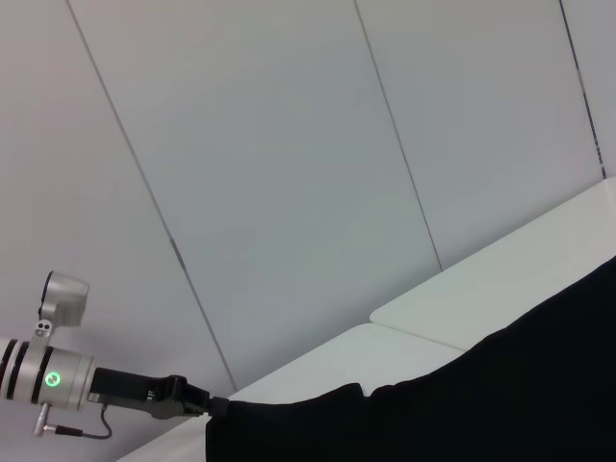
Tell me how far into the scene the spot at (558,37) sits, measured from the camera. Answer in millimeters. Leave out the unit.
1006
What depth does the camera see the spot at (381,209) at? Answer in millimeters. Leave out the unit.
921
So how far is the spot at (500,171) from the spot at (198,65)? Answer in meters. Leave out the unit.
0.533
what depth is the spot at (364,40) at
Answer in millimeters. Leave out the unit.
870
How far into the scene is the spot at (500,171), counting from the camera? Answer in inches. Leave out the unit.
39.4
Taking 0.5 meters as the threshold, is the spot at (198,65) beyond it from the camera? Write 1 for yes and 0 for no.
1
